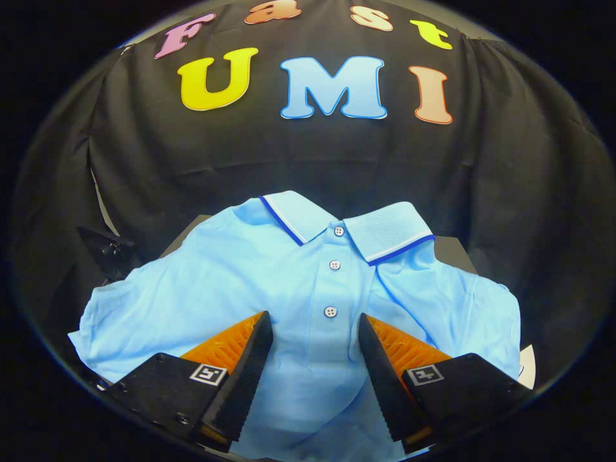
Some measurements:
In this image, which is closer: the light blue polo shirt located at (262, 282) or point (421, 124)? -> the light blue polo shirt located at (262, 282)
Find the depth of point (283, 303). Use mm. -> 142mm
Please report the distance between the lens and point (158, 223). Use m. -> 0.760m
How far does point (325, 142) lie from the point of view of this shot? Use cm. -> 65.7cm
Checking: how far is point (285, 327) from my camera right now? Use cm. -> 12.6cm
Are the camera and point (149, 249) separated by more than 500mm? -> yep
